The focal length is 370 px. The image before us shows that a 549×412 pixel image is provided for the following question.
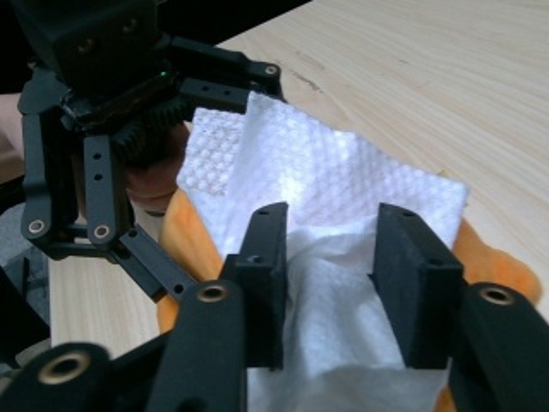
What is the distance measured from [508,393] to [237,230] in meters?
0.088

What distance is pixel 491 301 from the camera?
0.062 m

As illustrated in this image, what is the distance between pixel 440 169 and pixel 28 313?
0.427 meters

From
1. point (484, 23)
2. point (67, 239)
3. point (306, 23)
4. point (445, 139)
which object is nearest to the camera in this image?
point (67, 239)

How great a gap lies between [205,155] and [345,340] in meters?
0.087

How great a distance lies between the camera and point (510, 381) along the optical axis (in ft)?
0.151

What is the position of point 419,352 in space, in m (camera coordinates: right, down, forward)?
(0.030, 0.030, 0.074)

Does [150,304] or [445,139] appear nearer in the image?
[150,304]

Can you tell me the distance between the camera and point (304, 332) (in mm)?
83

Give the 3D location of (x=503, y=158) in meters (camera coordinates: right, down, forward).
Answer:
(0.149, -0.031, 0.233)

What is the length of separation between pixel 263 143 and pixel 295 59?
30.9 cm

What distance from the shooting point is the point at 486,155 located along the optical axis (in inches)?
9.39

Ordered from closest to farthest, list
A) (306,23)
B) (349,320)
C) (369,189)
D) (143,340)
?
(349,320)
(369,189)
(143,340)
(306,23)

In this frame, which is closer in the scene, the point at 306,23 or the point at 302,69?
the point at 302,69

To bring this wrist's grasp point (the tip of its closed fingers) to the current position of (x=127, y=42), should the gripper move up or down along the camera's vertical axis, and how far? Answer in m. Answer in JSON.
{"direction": "up", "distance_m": 0.070}

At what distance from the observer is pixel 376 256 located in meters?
0.101

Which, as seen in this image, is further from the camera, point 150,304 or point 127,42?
point 150,304

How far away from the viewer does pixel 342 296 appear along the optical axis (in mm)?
92

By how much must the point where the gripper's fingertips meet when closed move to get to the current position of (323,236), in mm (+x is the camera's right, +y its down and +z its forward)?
(-1, 2, -8)

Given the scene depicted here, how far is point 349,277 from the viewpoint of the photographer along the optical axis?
9.8 cm

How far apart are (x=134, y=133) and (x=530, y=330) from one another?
6.13 inches

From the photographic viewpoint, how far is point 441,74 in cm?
31.1

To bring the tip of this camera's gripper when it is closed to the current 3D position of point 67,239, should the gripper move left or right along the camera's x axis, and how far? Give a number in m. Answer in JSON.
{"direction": "left", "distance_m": 0.091}

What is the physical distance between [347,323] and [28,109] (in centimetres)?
15.2

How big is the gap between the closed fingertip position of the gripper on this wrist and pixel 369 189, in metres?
0.020

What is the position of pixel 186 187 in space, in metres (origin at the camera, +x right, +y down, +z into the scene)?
(-0.033, -0.007, 0.142)

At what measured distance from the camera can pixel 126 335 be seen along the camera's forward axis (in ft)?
0.734
